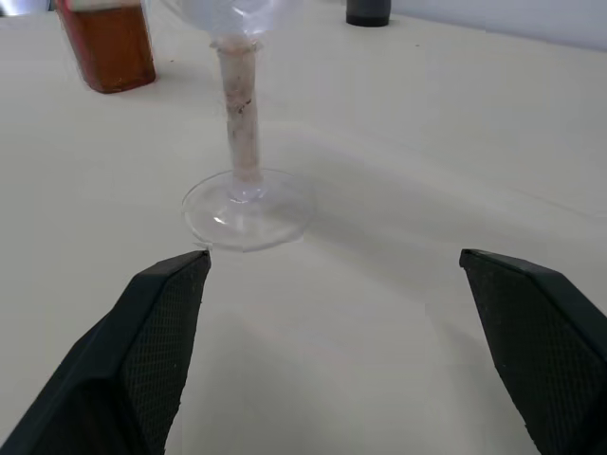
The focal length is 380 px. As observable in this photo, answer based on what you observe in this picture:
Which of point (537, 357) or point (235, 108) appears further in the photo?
point (235, 108)

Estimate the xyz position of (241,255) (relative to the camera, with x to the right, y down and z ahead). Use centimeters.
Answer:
(-2.6, 1.3, 17.4)

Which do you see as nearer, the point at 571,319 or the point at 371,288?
the point at 571,319

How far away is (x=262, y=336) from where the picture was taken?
5.09 inches

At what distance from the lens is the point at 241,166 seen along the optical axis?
0.581ft

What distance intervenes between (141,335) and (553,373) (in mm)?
72

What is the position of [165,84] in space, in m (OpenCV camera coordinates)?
(-0.118, -0.129, 0.333)

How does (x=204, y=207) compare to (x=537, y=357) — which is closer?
(x=537, y=357)

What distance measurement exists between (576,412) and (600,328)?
1.5cm

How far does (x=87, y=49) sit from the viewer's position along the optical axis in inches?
11.29

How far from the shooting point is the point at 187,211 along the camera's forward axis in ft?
0.65

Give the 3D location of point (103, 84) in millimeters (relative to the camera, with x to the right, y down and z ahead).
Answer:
(-160, -119, 307)

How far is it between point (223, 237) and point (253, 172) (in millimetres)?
35

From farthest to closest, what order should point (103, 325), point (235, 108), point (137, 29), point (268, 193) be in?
1. point (137, 29)
2. point (268, 193)
3. point (235, 108)
4. point (103, 325)

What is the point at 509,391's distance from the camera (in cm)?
8.0

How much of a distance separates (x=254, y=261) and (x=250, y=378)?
6.7 centimetres

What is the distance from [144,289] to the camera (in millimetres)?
70

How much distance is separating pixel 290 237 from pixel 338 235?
0.076 feet

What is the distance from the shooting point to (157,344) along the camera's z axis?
0.07 m

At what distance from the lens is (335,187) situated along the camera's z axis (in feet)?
0.70

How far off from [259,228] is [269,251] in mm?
16

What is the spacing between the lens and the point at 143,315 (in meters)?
0.06

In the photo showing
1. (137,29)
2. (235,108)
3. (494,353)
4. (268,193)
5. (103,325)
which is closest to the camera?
(103,325)
